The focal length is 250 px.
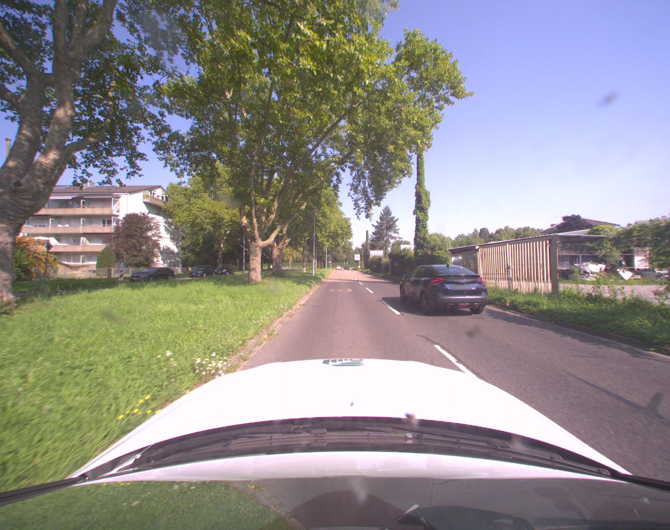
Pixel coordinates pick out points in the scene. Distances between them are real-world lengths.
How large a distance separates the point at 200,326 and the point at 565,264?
19.3 metres

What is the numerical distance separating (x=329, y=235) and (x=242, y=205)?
26.4 m

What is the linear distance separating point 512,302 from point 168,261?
54.0m

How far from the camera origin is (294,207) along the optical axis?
14.6 meters

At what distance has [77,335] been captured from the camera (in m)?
3.73

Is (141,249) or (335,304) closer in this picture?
(335,304)

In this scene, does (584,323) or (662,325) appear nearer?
(662,325)

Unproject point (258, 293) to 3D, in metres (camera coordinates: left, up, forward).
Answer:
(2.91, -1.06, 8.92)

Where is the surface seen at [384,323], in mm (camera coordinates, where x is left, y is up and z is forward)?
(-1150, -1535, 6472)

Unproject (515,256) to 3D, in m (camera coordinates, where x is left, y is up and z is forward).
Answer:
(-6.67, 0.25, 9.54)

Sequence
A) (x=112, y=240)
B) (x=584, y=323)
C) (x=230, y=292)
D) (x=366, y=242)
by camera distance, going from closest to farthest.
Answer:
(x=584, y=323) → (x=230, y=292) → (x=112, y=240) → (x=366, y=242)

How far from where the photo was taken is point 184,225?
37.2 meters

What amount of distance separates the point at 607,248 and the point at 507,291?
3564 millimetres

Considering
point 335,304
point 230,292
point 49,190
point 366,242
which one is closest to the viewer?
point 49,190

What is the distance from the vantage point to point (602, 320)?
538cm

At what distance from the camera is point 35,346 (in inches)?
129

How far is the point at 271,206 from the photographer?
42.2ft

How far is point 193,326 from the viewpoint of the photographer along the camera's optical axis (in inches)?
187

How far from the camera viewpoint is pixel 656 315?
5.08 m

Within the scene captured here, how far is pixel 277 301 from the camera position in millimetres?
8274

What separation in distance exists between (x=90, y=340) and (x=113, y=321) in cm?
82

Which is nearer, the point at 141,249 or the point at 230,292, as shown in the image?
the point at 230,292

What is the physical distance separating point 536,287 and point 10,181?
588 inches
